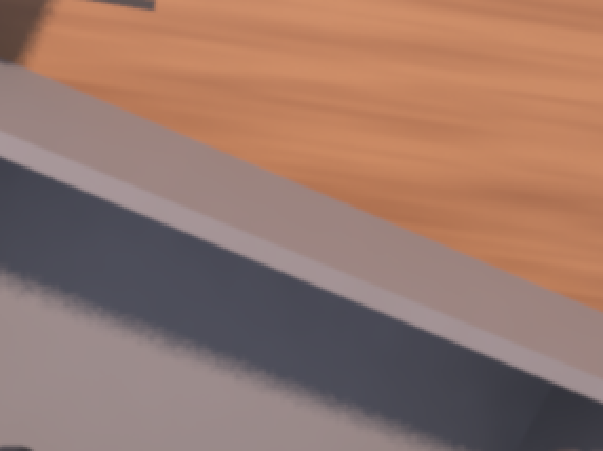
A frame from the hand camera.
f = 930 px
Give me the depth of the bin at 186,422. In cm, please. Maybe 23.2 cm.
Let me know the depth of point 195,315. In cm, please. It's roughly 22.6 cm from the lens.
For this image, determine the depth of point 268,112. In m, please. About 0.217 m from the camera.
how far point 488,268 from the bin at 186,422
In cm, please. That's roughly 8.4 cm.
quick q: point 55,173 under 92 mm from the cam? Nope.
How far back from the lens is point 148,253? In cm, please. It's roughly 22.2 cm from the lens.
